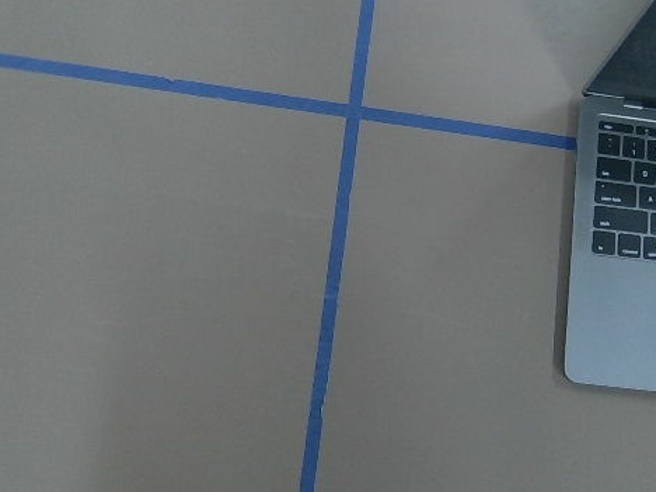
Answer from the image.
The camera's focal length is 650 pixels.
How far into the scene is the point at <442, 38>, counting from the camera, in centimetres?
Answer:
around 49.3 cm
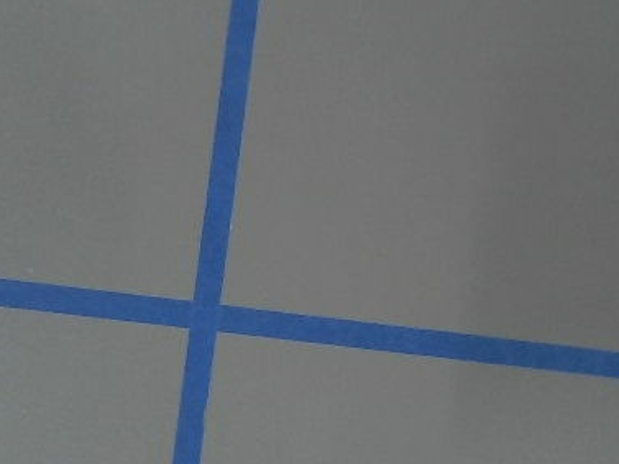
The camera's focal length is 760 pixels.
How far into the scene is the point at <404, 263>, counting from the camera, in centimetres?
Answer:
around 27.6 cm
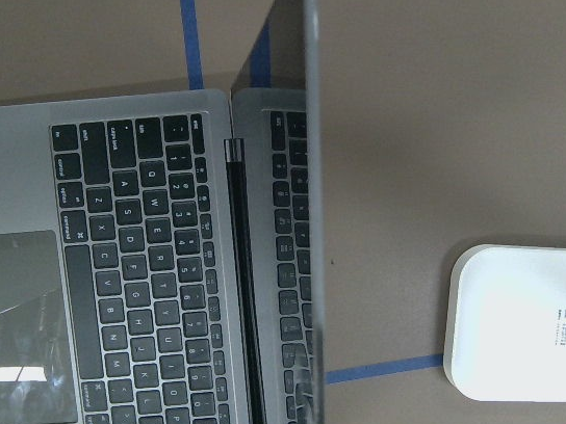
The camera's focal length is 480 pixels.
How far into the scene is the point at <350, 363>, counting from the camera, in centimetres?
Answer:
around 37.6 cm
